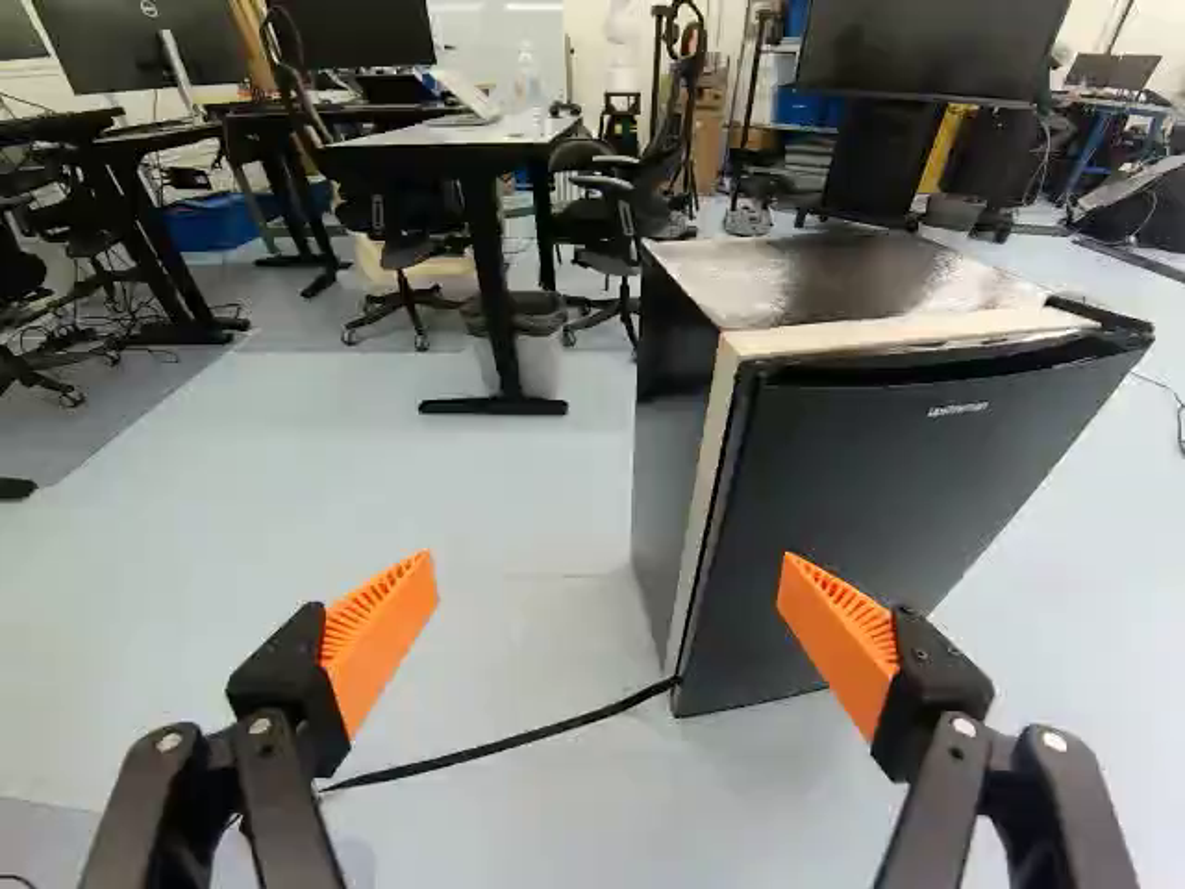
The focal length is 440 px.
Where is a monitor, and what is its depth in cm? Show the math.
Pixel: (945, 50)
Endpoints: (800, 52), (1050, 52)
Span in the image = 1050 − 800 = 250 px
Physical span ≈ 159.8 cm
Distance from the camera = focal length × physical span ÷ span in the image = 440 × 159.8 ÷ 250 = 281.2 cm
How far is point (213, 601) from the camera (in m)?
1.090
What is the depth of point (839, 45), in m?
3.169
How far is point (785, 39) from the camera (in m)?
3.690
